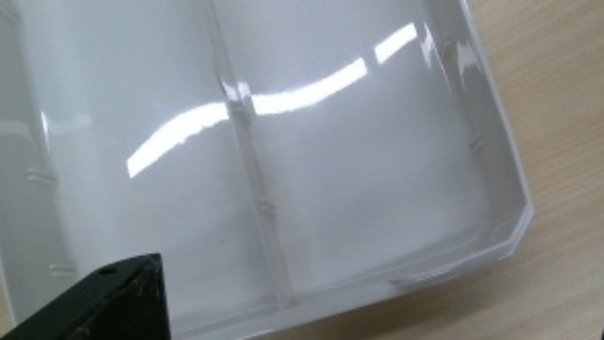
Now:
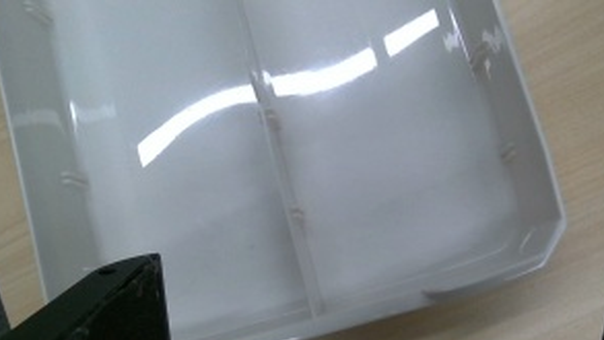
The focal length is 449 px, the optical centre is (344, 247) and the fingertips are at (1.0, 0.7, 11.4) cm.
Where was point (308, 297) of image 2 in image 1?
[275, 290]
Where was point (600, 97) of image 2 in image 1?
[569, 87]
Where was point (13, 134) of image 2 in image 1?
out of view
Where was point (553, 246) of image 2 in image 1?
[521, 233]
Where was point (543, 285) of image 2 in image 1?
[515, 275]
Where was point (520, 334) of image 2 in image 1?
[493, 326]
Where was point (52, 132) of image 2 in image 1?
[21, 142]
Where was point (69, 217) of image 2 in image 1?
[35, 218]
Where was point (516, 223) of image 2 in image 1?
[487, 213]
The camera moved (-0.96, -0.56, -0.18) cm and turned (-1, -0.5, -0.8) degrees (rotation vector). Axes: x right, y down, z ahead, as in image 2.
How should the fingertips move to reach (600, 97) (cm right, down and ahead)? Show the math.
Same point in image 1: (569, 87)
Lens distortion: small
Without the rotation = (569, 87) rotated by (1, 0.5, 0.8) degrees = (578, 81)
Disparity in x = 578 - 600 = -22 px
Pixels from centre = 578 - 344 = 234 px
Depth = (focal length * move right - pixels from centre * move ahead) / disparity = (449 * (-0.96) - 234 * (-0.18)) / (-22) = (-431.04 - (-42.12)) / (-22) = -388.92 / (-22) = 17.7 cm
Right of the camera = (x - centre x) * depth / focal length = (600 - 344) * 17.7 / 449 = 10.1 cm
Down from the camera = (y - centre y) * depth / focal length = (97 - 247) * 17.7 / 449 = -5.9 cm
Offset = (right, down, depth) - fingertips = (10.1, -5.9, 17.7) - (1.0, 0.7, 11.4) = (9.1, -6.6, 6.3) cm
Would the fingertips close on that exact spot? no
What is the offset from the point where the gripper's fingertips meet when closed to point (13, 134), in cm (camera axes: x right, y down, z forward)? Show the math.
Same point in image 1: out of view, so can't triangulate
Depth by eye ≈ 15.1 cm
Right of the camera ≈ -11.3 cm
Down from the camera ≈ -3.8 cm
Offset = (right, down, depth) - fingertips = (-11.3, -3.8, 15.1) - (1.0, 0.7, 11.4) = (-12.3, -4.5, 3.7) cm
Would the fingertips close on that exact spot? no
